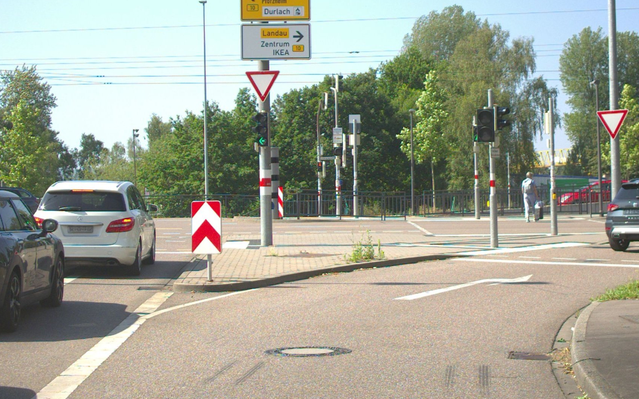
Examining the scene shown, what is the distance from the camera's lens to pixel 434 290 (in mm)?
18382

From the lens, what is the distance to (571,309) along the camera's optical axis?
51.5 feet

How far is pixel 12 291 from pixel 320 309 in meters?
4.26

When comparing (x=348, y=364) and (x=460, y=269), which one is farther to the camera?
(x=460, y=269)

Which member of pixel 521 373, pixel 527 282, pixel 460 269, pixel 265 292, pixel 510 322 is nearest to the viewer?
pixel 521 373

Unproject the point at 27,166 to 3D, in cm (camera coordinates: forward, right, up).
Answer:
(7318, -1654, 184)

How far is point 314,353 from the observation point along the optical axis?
38.3 ft

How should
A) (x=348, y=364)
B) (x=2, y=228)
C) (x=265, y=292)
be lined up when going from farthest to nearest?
(x=265, y=292)
(x=2, y=228)
(x=348, y=364)

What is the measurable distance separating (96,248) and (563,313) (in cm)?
817

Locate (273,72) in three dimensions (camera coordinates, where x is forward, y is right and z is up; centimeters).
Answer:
(3062, -108, 298)

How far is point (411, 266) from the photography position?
23499 mm

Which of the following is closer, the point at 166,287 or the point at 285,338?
the point at 285,338

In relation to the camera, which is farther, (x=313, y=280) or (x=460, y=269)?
(x=460, y=269)

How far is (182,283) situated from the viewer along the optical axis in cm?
2003

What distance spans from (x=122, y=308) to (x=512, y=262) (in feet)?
34.3

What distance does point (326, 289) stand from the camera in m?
18.8

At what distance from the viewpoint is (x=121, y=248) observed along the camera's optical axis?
20.4 meters

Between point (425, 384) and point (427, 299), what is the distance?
7236 millimetres

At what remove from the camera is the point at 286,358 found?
11354mm

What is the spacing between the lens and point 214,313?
1529 cm

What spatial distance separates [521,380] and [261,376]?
2028 millimetres

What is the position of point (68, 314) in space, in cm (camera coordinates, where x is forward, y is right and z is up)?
(1514, -294, -133)

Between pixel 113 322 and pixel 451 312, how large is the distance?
3995 millimetres
